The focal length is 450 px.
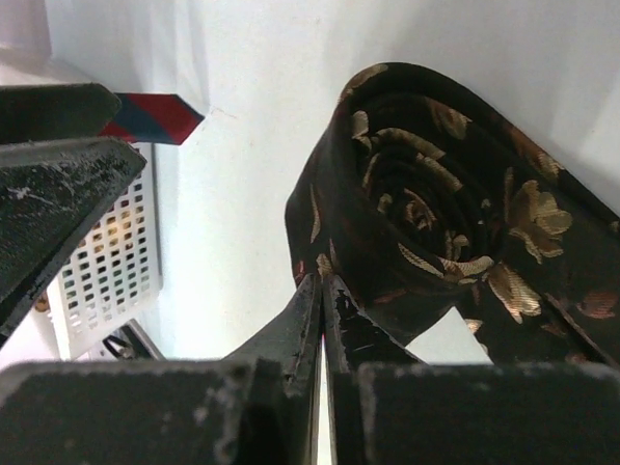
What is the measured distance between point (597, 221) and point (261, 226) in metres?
0.199

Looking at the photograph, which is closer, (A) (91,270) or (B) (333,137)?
(B) (333,137)

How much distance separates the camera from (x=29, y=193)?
122 millimetres

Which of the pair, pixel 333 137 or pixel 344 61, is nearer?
pixel 333 137

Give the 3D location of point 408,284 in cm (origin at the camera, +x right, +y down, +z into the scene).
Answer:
(3.0, 1.6, 13.5)

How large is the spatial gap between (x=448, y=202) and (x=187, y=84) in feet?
0.738

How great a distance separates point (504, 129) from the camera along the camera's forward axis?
15.2 centimetres

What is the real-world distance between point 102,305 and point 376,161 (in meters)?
0.320

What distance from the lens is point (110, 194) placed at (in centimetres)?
13.2

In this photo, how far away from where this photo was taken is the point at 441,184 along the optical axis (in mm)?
166

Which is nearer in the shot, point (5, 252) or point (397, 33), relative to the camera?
point (5, 252)

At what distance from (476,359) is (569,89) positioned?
115mm

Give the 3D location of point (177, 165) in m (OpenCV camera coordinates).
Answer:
(-0.106, -0.054, 0.361)

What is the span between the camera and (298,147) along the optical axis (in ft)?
0.803

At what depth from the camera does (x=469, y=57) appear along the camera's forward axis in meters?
0.160

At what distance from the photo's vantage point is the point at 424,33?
0.561 ft

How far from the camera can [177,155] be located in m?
0.357

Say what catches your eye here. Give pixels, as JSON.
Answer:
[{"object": "tie", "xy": [420, 187]}]
